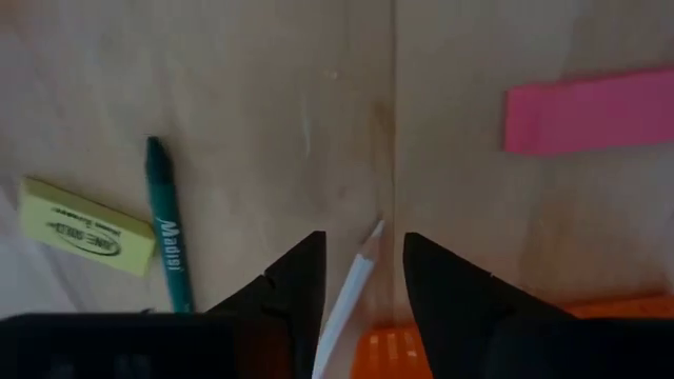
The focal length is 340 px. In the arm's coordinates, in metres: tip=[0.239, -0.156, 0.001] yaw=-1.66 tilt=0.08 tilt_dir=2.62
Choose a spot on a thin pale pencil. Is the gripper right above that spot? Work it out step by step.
Thin pale pencil: at (353, 284)
Spot straight below the gripper: (368, 226)
Offset right in the image ≈ -0.005 m
Offset up in the image ≈ -0.026 m
Image right, in the arm's axes = (cos(yaw), sin(yaw)) = (cos(-1.66), sin(-1.66)) = (-0.089, -0.996)
Image up, in the arm's axes = (-sin(yaw), cos(yaw)) = (0.996, -0.089)
Move = offset right · image right + offset up · image up = -0.005 · (-0.089, -0.996) + (-0.026) · (0.996, -0.089) = (-0.025, 0.007) m
New position = tip + move = (0.239, -0.156) + (-0.025, 0.007) = (0.214, -0.149) m
Distance to move = √((-0.025)² + 0.007²) = 0.026 m
Lined up (within 0.02 m)? 0.026 ≥ 0.02, so no
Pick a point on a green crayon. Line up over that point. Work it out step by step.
Green crayon: at (167, 253)
Spot straight below the gripper: (368, 226)
Offset right in the image ≈ -0.073 m
Offset up in the image ≈ -0.008 m
Image right, in the arm's axes = (cos(yaw), sin(yaw)) = (cos(-1.66), sin(-1.66)) = (-0.089, -0.996)
Image up, in the arm's axes = (-sin(yaw), cos(yaw)) = (0.996, -0.089)
Move = offset right · image right + offset up · image up = -0.073 · (-0.089, -0.996) + (-0.008) · (0.996, -0.089) = (-0.001, 0.073) m
New position = tip + move = (0.239, -0.156) + (-0.001, 0.073) = (0.238, -0.083) m
Distance to move = √((-0.001)² + 0.073²) = 0.073 m
Lined up to begin with (within 0.02 m)? 0.073 ≥ 0.02, so no
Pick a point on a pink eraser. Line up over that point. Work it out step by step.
Pink eraser: at (590, 111)
Spot straight below the gripper: (368, 226)
Offset right in the image ≈ 0.063 m
Offset up in the image ≈ 0.044 m
Image right, in the arm's axes = (cos(yaw), sin(yaw)) = (cos(-1.66), sin(-1.66)) = (-0.089, -0.996)
Image up, in the arm's axes = (-sin(yaw), cos(yaw)) = (0.996, -0.089)
Move = offset right · image right + offset up · image up = 0.063 · (-0.089, -0.996) + 0.044 · (0.996, -0.089) = (0.038, -0.067) m
New position = tip + move = (0.239, -0.156) + (0.038, -0.067) = (0.277, -0.223) m
Distance to move = √(0.038² + (-0.067)²) = 0.077 m
Lined up to begin with (within 0.02 m)? 0.077 ≥ 0.02, so no
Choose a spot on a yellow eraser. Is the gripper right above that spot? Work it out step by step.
Yellow eraser: at (85, 227)
Spot straight below the gripper: (368, 226)
Offset right in the image ≈ -0.101 m
Offset up in the image ≈ 0.002 m
Image right, in the arm's axes = (cos(yaw), sin(yaw)) = (cos(-1.66), sin(-1.66)) = (-0.089, -0.996)
Image up, in the arm's axes = (-sin(yaw), cos(yaw)) = (0.996, -0.089)
Move = offset right · image right + offset up · image up = -0.101 · (-0.089, -0.996) + 0.002 · (0.996, -0.089) = (0.011, 0.100) m
New position = tip + move = (0.239, -0.156) + (0.011, 0.100) = (0.250, -0.056) m
Distance to move = √(0.011² + 0.100²) = 0.101 m
Lined up (within 0.02 m)? 0.101 ≥ 0.02, so no
